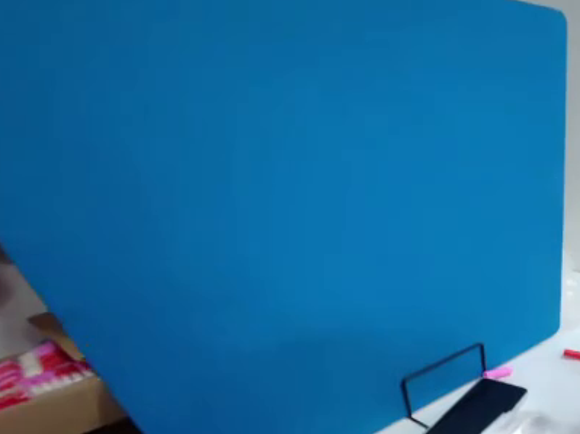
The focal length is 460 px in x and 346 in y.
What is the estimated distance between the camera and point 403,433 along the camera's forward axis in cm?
50.9

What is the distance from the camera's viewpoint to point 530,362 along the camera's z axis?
60.2 cm

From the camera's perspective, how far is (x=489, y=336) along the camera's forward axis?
0.591 m

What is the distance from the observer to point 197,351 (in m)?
0.429

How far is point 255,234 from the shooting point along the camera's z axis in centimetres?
44.8

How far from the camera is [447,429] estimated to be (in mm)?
493

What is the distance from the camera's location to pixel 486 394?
54.7 centimetres
